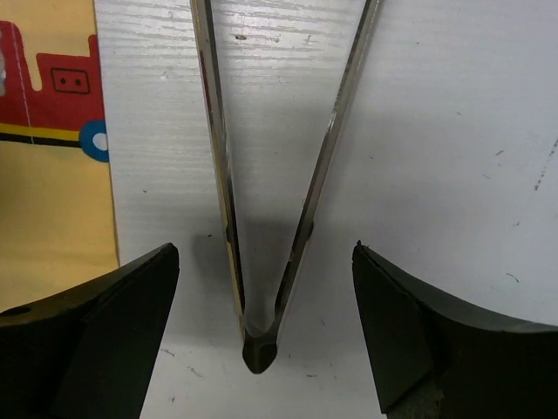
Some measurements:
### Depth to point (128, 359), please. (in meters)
Around 0.10m.

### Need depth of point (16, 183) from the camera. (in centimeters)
Depth: 15cm.

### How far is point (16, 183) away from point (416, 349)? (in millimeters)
About 176mm, straight-line.

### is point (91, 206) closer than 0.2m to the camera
Yep.

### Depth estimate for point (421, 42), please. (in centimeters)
Close to 13cm.

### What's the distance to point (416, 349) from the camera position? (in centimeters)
Depth: 8cm.

